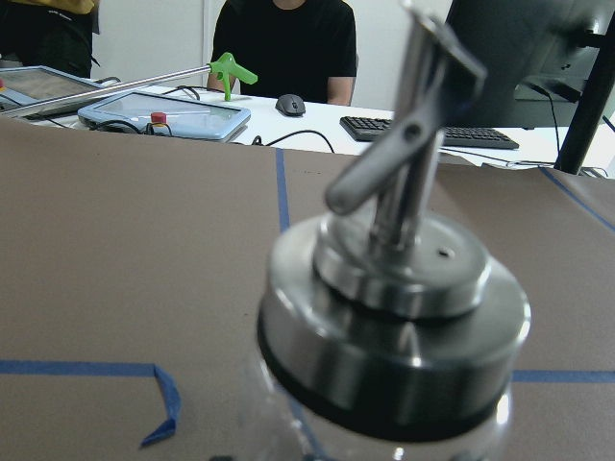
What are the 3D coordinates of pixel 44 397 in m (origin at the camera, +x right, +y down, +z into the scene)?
(-0.142, 0.091, 0.239)

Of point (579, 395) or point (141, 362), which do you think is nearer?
point (141, 362)

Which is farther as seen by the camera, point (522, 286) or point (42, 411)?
point (522, 286)

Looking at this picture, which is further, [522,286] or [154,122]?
[154,122]

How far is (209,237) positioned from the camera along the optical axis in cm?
39.8

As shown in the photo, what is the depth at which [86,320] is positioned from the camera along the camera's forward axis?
291 mm

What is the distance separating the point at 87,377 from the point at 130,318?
0.172 feet

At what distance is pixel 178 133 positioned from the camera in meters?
0.827

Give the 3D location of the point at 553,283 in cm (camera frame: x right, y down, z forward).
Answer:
(22.4, 5.0, 40.8)

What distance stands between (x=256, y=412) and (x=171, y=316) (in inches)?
4.15

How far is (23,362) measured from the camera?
0.840 ft

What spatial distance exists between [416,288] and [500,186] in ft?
1.655

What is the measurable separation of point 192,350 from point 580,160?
70.5 centimetres

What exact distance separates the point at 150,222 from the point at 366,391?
311mm

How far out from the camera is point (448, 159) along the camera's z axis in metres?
0.781

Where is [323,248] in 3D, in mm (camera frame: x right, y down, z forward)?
(6, 8, 174)

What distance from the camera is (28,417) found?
22.7cm

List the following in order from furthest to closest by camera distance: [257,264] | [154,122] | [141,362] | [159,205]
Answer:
[154,122] > [159,205] > [257,264] > [141,362]

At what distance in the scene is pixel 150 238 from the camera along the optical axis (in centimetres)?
38.4

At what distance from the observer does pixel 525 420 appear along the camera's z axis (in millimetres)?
269

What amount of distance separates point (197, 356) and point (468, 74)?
0.222 m

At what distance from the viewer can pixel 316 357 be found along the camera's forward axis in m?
0.156

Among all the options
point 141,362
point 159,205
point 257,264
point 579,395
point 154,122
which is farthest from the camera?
point 154,122
